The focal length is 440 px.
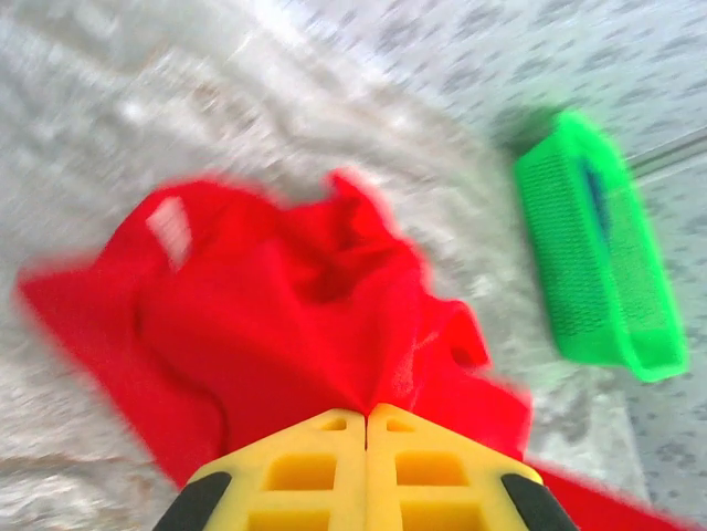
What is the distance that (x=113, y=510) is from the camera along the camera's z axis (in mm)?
216

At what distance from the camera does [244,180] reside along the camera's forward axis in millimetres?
327

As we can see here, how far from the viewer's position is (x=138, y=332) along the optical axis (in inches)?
8.78

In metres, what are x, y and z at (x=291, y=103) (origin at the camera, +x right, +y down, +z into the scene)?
(-0.060, -0.145, 0.385)

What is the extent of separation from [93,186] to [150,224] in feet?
0.13

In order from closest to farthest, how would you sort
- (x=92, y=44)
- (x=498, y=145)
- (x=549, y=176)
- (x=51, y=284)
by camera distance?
(x=51, y=284)
(x=92, y=44)
(x=549, y=176)
(x=498, y=145)

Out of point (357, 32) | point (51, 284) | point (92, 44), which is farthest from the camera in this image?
point (357, 32)

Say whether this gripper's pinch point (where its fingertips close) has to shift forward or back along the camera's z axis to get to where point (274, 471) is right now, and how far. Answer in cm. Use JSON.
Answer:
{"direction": "back", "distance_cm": 2.4}

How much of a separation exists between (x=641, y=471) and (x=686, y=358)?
0.19 m

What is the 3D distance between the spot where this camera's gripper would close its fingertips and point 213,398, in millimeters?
140

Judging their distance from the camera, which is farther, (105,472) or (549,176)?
(549,176)

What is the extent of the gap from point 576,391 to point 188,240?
54.3 centimetres

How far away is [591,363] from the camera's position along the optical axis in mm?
553

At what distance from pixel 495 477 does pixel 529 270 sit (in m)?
0.58

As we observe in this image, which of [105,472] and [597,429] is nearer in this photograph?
[105,472]

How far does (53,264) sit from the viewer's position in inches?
9.02

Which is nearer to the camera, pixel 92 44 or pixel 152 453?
pixel 152 453

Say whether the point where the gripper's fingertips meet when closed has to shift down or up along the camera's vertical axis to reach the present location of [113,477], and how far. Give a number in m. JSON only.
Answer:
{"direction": "down", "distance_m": 0.073}

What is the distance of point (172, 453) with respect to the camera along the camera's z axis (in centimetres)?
22.4

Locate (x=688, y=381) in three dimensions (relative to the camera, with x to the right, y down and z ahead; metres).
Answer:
(0.526, 0.183, 0.683)

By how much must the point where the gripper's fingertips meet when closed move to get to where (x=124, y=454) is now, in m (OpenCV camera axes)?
(-0.125, 0.064, 0.133)

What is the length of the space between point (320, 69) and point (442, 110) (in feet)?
0.67

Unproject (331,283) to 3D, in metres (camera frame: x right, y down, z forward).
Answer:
(-0.019, 0.012, 0.305)

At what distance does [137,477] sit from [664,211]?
0.86 m

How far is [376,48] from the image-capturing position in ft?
1.62

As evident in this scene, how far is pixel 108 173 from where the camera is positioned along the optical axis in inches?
10.34

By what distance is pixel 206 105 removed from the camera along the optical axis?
0.32m
